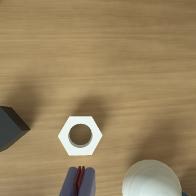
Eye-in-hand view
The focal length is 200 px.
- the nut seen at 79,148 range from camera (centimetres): 19.5
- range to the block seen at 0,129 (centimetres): 18.1
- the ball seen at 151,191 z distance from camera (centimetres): 16.3
